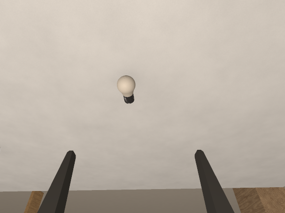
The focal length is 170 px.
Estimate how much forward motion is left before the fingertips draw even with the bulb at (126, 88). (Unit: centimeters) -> About 7.2 centimeters
